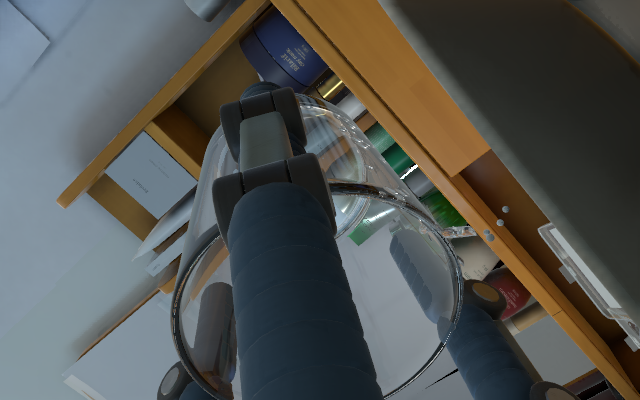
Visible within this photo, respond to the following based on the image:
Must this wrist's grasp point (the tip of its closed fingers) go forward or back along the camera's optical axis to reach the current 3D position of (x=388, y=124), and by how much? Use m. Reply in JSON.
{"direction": "forward", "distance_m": 0.341}

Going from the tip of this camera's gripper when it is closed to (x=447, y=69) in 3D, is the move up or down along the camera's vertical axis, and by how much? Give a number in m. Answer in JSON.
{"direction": "up", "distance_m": 0.031}

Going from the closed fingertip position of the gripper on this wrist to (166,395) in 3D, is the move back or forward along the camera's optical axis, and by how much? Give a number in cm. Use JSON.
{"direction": "back", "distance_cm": 1.9}

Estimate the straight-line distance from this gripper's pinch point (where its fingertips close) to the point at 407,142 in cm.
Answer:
36.7

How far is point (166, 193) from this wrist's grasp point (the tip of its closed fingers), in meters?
0.45

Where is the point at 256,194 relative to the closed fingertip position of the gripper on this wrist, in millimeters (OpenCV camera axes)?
(-4, -14, -99)

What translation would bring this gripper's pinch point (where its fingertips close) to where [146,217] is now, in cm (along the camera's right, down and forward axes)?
(-22.5, 1.0, 51.7)

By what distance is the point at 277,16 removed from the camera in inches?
19.87

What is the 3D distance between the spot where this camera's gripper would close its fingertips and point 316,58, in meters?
0.37

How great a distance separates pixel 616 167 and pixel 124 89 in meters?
0.65

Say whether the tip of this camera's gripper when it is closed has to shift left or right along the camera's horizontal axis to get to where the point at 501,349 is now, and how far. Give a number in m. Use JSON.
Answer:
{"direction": "right", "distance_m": 0.054}

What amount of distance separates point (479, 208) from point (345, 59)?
8.81 inches

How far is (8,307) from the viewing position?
802 millimetres

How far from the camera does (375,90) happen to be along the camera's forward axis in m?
0.50

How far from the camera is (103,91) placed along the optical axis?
0.65 m

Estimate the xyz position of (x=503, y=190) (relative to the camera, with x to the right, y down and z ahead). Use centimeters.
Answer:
(22.6, -1.2, 64.3)

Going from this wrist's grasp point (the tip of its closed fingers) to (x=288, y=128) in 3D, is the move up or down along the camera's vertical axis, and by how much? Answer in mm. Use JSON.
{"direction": "up", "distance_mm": 30}

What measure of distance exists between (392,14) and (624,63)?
0.04 m

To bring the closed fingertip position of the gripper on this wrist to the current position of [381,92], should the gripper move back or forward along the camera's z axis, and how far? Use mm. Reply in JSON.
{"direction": "forward", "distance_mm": 327}

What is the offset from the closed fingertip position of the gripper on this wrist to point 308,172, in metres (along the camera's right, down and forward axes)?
(0.004, -0.018, -0.093)
